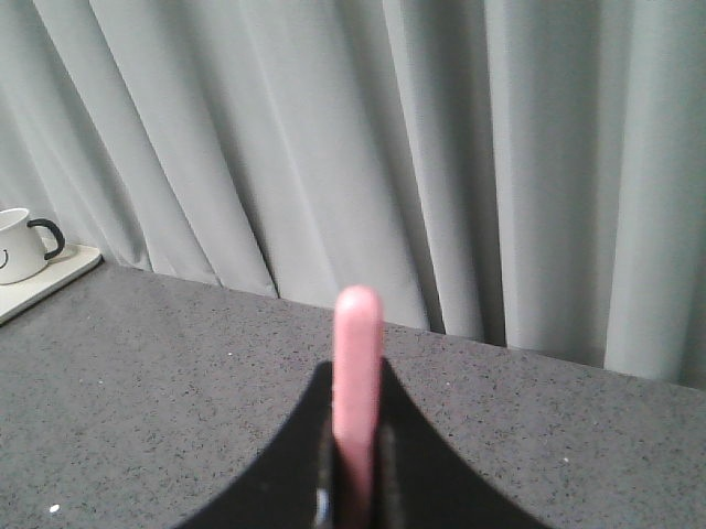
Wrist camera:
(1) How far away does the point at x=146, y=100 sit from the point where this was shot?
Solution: ~55 centimeters
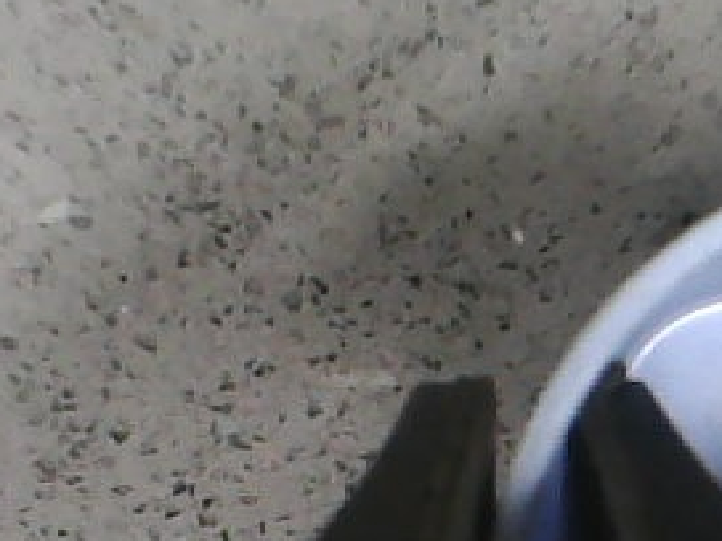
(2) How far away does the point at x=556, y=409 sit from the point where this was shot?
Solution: ~11 centimeters
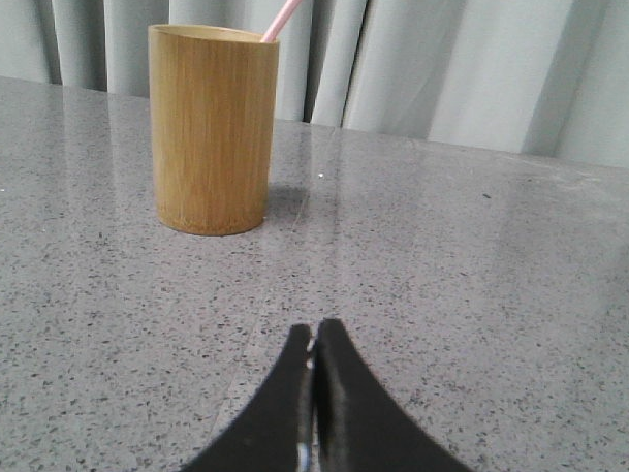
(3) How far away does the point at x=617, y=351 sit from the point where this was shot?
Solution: ~28 centimeters
